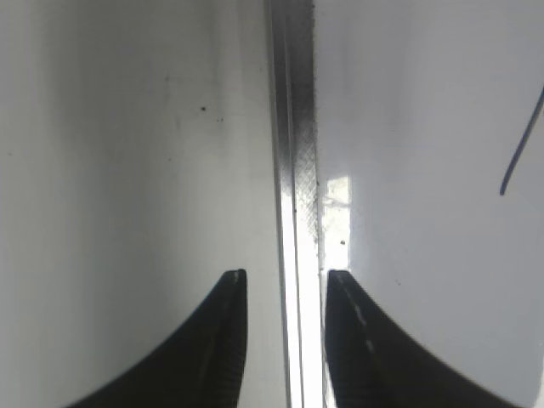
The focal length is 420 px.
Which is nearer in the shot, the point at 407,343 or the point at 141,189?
the point at 407,343

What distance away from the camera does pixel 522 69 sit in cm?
18.0

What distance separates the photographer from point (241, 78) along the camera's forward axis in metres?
0.185

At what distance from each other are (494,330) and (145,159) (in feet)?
0.629

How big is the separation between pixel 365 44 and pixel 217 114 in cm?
7.1

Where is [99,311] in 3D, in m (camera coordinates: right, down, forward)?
(-0.088, 0.062, 0.215)

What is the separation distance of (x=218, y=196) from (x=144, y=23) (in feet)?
0.269

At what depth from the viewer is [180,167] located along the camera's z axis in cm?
19.6

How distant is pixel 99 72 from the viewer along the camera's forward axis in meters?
0.185

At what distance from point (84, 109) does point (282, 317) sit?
13.8 centimetres

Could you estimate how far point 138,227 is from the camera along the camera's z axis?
0.204m

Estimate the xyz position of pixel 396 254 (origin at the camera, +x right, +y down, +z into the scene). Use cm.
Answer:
(6.0, 3.1, 20.3)

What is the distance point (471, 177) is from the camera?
0.193 m

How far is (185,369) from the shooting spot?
72 mm

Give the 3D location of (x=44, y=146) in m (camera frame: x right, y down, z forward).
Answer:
(-0.104, -0.020, 0.194)

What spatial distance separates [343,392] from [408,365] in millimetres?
29

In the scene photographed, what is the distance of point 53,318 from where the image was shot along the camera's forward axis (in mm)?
216

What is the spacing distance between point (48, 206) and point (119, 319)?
66 mm

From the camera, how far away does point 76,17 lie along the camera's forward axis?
180 millimetres

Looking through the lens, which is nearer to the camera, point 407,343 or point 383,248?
point 407,343

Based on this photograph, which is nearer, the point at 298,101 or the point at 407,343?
the point at 407,343
